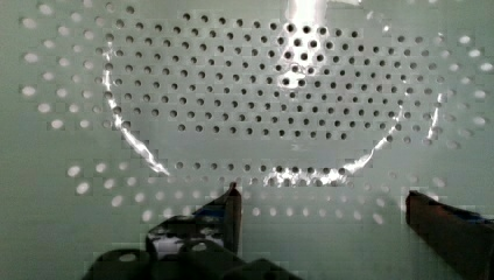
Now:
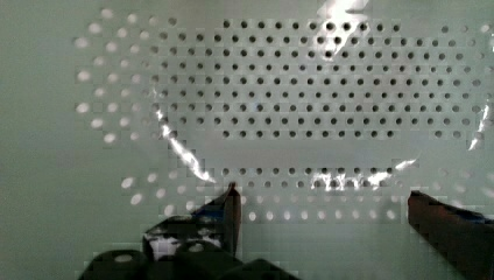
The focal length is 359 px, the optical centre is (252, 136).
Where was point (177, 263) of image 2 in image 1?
on the gripper
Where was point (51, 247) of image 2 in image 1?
out of view
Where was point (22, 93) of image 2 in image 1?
out of view
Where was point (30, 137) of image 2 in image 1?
out of view
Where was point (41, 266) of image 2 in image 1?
out of view
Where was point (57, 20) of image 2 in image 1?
out of view
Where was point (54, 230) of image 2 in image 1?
out of view
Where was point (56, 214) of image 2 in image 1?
out of view
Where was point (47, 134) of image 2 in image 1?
out of view
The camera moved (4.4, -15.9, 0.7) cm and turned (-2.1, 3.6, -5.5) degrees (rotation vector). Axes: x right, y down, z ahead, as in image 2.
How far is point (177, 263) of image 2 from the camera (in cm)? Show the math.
In image 1: it moves with the camera, so can't triangulate
Depth by eye ≈ 10.2 cm
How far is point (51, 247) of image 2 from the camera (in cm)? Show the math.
In image 1: out of view, so can't triangulate
Depth by eye ≈ 18.4 cm
